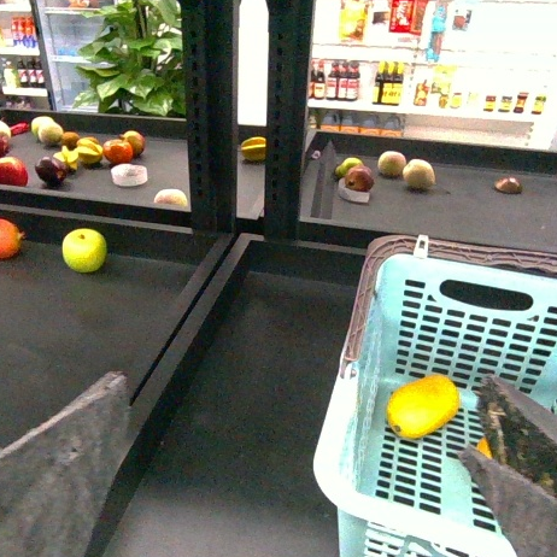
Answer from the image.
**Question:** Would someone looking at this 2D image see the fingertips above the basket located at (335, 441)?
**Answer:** Yes.

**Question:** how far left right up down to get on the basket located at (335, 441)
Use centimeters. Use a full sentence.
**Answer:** In the plane at right angles to the fingers, the tool must move to align with the basket located at (335, 441) by 5.1cm right and 21.4cm down.

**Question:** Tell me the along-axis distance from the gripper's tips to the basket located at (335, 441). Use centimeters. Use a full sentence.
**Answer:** Ignoring sideways offset, the basket located at (335, 441) is ahead of the fingertips along the approach axis by 17.5cm.

